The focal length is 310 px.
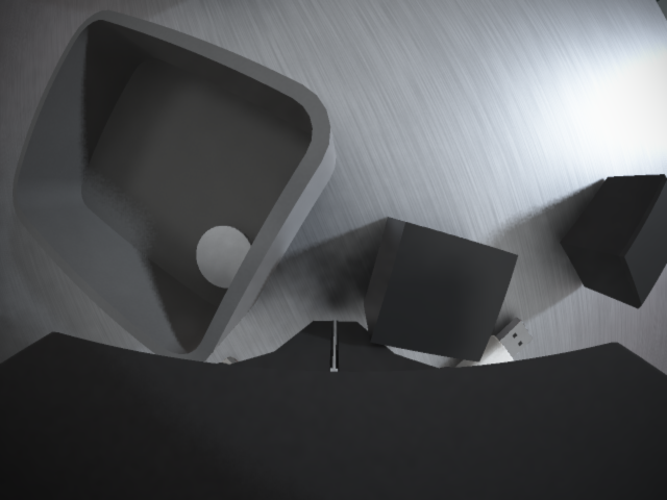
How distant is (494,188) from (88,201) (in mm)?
168

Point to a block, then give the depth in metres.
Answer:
(436,292), 0.075 metres

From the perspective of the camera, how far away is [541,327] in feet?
0.354

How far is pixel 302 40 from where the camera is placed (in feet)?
0.312

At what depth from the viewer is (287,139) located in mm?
98

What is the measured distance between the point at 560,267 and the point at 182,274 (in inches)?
6.00

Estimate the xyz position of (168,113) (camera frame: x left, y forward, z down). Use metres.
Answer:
(0.064, 0.098, -0.053)

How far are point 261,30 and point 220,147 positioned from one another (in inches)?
1.97

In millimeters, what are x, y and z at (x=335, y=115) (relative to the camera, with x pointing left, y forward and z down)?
(-1, 99, -47)

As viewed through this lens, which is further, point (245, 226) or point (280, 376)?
point (245, 226)

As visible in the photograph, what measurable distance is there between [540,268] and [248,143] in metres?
0.122

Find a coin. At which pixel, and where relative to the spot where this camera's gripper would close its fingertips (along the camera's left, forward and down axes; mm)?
(222,253), offset (40, 1, -26)

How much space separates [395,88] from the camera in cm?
9.7

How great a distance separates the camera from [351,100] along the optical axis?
0.322 feet

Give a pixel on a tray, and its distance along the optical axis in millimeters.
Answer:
(168, 175), 101 millimeters

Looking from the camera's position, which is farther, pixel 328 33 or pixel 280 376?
pixel 328 33

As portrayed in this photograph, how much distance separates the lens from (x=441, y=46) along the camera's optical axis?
0.093 metres

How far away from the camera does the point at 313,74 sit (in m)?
0.097

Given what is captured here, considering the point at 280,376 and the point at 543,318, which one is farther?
the point at 543,318

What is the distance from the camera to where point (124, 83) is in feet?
0.310
